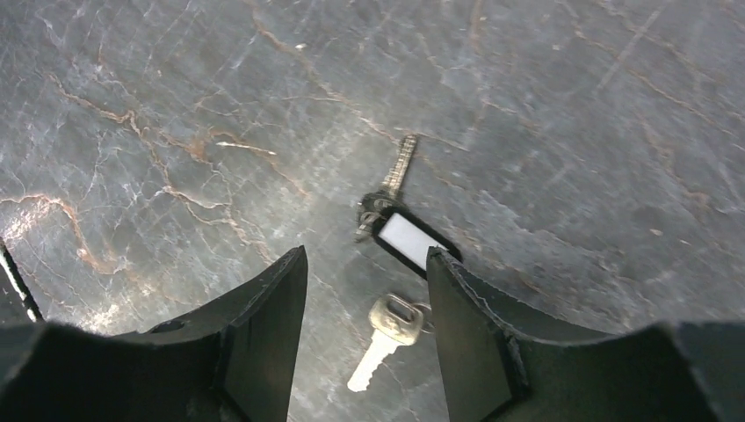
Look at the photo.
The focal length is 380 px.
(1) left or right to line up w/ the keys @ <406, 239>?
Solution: right
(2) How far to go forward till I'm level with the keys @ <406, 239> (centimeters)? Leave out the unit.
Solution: 2.3
